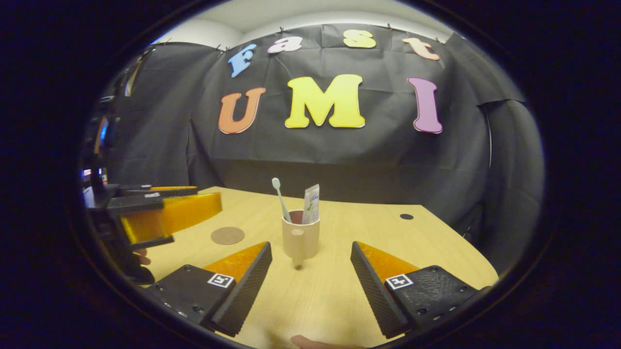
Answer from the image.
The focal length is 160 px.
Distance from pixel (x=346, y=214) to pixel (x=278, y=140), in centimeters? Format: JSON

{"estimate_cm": 45.3}

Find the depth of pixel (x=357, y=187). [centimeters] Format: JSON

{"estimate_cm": 61.5}

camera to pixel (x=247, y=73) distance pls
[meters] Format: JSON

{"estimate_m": 0.674}

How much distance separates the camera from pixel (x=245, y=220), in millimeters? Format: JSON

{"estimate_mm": 432}

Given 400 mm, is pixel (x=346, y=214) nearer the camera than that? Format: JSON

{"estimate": false}

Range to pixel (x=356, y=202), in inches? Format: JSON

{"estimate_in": 24.8}

